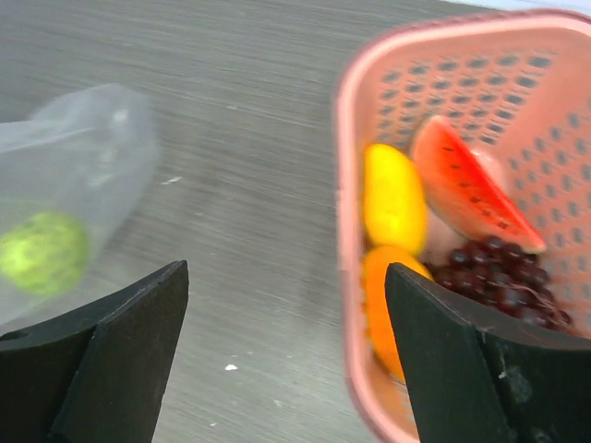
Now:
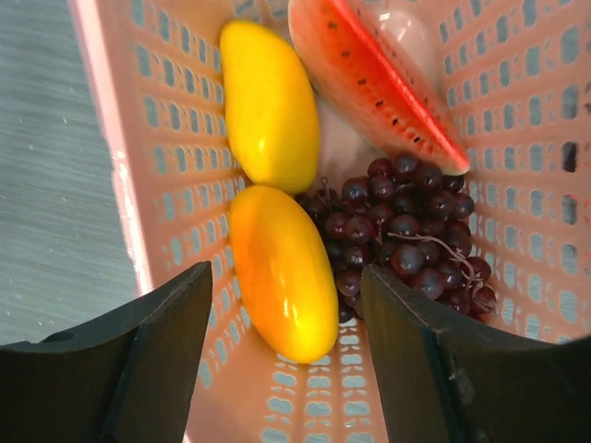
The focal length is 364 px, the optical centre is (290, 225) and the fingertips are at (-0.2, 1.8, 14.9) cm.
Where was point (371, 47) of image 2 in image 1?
[473, 163]
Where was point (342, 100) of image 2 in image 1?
[444, 198]
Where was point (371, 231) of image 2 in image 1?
[475, 283]
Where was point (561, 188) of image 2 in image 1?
out of view
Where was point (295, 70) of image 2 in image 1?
[415, 176]
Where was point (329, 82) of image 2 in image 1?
[435, 186]
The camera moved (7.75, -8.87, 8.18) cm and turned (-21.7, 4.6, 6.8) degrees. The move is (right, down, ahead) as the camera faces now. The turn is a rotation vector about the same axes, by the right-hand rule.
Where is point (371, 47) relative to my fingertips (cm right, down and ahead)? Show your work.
In image 1: (473, 163)
Lens distortion: small
Corrected for the turn = (473, 163) rotated by (21.7, -4.6, -6.8) degrees = (445, -15)
Parallax in x = 445 - 371 = 74 px
Pixels from centre = 445 - 290 = 155 px
Depth = (focal length * move right - pixels from centre * move ahead) / parallax = (364 * 7.75 - 155 * 8.18) / 74 = (2821 - 1267.9) / 74 = 1553.1 / 74 = 21.0 cm
Right of the camera = (x - centre x) * depth / focal length = (371 - 290) * 21.0 / 364 = 4.7 cm
Down from the camera = (y - centre y) * depth / focal length = (47 - 225) * 21.0 / 364 = -10.3 cm
Offset = (right, down, depth) - fingertips = (4.7, -10.3, 21.0) - (-0.2, 1.8, 14.9) = (4.9, -12.1, 6.1) cm
Is that point where the fingertips would close? no
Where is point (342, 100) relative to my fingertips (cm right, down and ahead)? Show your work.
In image 1: (444, 198)
Lens distortion: small
Corrected for the turn = (444, 198) rotated by (21.7, -4.6, -6.8) degrees = (413, 33)
Parallax in x = 413 - 342 = 71 px
Pixels from centre = 413 - 290 = 123 px
Depth = (focal length * move right - pixels from centre * move ahead) / parallax = (364 * 7.75 - 123 * 8.18) / 71 = (2821 - 1006.14) / 71 = 1814.86 / 71 = 25.6 cm
Right of the camera = (x - centre x) * depth / focal length = (342 - 290) * 25.6 / 364 = 3.7 cm
Down from the camera = (y - centre y) * depth / focal length = (100 - 225) * 25.6 / 364 = -8.8 cm
Offset = (right, down, depth) - fingertips = (3.7, -8.8, 25.6) - (-0.2, 1.8, 14.9) = (3.9, -10.6, 10.7) cm
Is that point where the fingertips would close? no
